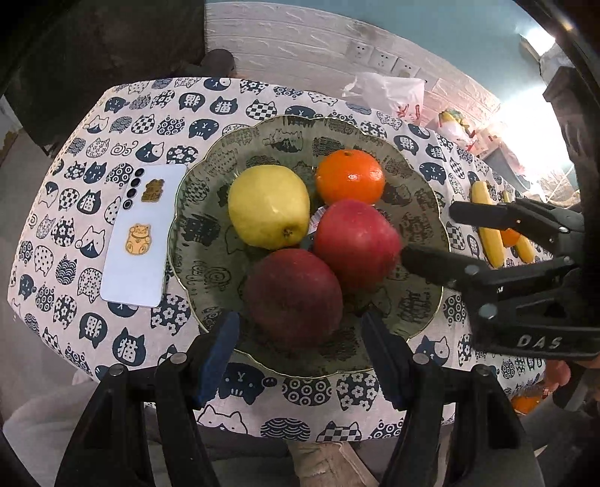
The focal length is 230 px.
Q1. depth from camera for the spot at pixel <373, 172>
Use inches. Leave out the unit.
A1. 7.8

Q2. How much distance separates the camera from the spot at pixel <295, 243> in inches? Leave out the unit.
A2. 7.4

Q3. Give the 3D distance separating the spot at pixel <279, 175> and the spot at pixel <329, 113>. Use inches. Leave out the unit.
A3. 6.3

